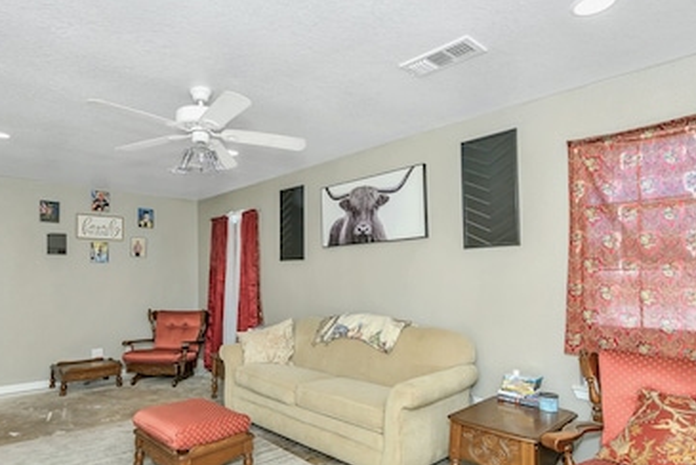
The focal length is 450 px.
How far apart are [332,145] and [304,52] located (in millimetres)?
1690

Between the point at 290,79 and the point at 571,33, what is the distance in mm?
1467

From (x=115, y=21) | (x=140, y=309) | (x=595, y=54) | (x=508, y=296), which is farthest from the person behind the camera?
(x=140, y=309)

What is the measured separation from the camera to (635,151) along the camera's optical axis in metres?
2.82

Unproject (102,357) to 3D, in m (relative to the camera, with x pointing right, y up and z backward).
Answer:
(-3.15, -1.61, -5.28)

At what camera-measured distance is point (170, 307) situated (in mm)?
6100

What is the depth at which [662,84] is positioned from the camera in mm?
2817

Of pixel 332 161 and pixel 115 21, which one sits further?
pixel 332 161

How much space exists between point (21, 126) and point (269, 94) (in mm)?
2040

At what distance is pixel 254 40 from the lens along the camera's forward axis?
2.35m

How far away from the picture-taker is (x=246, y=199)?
5607mm

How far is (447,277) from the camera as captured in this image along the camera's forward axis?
11.8 ft

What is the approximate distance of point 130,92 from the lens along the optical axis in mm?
2841

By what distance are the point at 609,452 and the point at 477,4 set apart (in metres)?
2.18

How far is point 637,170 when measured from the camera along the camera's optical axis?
2805 mm

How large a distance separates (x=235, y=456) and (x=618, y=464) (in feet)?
6.89

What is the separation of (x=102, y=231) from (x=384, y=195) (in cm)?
372

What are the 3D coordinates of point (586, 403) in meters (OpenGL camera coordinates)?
(1.48, -1.10, -2.84)

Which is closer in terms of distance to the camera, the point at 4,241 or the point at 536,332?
the point at 536,332

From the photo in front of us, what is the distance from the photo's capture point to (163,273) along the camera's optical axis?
6.03 meters

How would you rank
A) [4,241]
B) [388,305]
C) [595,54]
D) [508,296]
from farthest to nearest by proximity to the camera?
[4,241] → [388,305] → [508,296] → [595,54]

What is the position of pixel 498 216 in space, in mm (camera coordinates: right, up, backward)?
(1039, 76, -3337)

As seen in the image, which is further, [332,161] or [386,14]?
[332,161]
